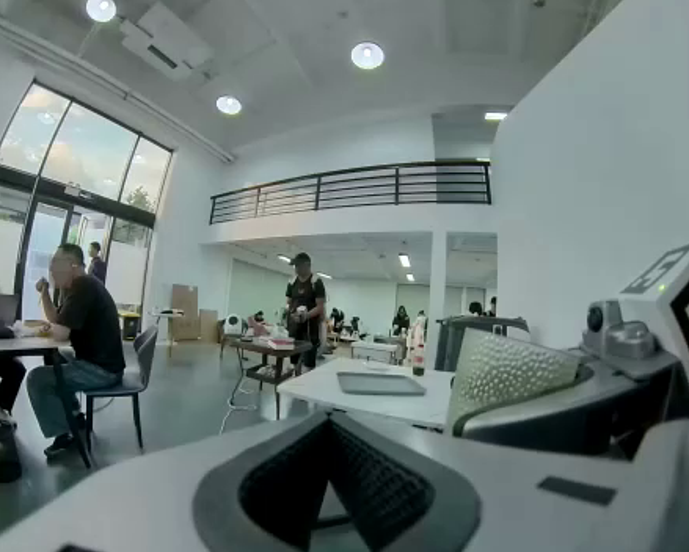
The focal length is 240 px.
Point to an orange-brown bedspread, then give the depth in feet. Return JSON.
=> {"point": null, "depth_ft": null}
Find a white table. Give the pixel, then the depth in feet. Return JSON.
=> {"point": [363, 406], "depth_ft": 2.2}
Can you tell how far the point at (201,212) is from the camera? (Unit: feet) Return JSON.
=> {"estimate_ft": 17.3}
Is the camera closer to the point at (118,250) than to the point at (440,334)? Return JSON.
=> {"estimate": false}
